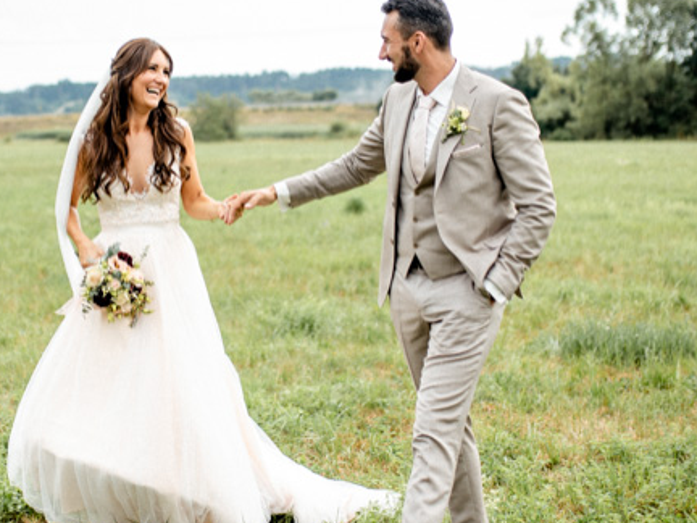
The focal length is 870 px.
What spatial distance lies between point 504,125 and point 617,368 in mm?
5000

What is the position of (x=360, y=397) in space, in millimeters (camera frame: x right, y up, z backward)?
(87, -1207, -7882)

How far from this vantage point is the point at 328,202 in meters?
24.0

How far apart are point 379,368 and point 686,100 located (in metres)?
77.8

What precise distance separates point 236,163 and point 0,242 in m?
26.2

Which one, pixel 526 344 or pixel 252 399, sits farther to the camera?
pixel 526 344

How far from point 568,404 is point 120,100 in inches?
184

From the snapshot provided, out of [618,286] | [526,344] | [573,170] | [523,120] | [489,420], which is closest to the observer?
[523,120]

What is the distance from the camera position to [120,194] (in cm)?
540

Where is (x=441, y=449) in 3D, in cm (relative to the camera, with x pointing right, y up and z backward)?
(44, -93, -445)

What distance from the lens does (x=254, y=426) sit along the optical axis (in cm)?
574

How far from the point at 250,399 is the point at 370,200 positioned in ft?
54.6

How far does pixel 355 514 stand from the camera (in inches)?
218

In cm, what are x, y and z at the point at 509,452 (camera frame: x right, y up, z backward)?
(117, -142, -681)

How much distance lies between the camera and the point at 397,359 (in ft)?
30.2

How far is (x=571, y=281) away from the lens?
12.6 meters

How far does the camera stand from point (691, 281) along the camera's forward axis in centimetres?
1293

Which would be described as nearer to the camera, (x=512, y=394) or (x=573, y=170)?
(x=512, y=394)

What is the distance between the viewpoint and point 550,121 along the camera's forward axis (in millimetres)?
82293

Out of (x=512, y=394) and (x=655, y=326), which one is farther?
(x=655, y=326)

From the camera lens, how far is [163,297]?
5.27 meters

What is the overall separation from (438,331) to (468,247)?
0.46 meters

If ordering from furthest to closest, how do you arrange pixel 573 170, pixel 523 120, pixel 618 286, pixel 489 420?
pixel 573 170, pixel 618 286, pixel 489 420, pixel 523 120
